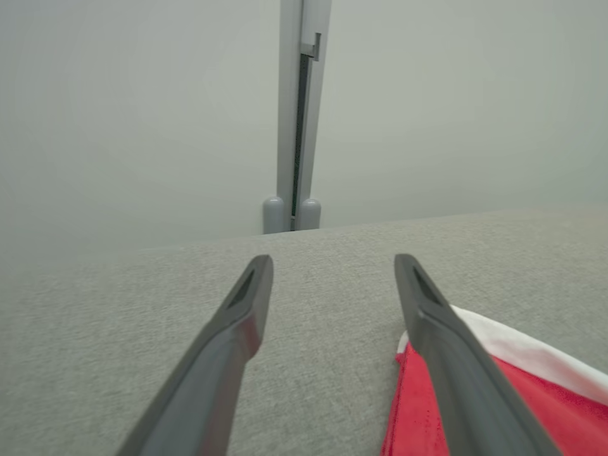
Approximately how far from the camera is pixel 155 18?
405mm

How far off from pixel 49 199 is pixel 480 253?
0.592 metres

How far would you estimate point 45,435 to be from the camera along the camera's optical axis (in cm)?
13.2

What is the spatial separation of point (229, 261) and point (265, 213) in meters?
0.367

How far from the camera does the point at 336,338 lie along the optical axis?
0.584 feet

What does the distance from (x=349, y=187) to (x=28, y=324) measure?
511mm

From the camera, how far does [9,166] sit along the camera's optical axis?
18.05 inches

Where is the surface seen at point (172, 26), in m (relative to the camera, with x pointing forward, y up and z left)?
(0.414, 0.253, 0.164)

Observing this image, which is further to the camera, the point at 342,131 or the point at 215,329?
the point at 342,131

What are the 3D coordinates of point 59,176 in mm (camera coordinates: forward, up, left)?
(483, 74, 352)

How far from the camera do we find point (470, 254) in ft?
0.861

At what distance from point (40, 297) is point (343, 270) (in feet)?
0.639

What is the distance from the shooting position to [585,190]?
780 mm

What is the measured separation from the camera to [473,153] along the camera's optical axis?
628mm

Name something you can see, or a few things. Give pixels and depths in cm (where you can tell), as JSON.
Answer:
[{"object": "grey upright post", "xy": [297, 114], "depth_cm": 51.1}, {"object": "garment", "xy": [543, 411]}]

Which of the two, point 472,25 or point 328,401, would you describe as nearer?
point 328,401

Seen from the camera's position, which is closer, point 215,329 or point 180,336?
point 215,329

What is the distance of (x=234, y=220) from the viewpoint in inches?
23.87
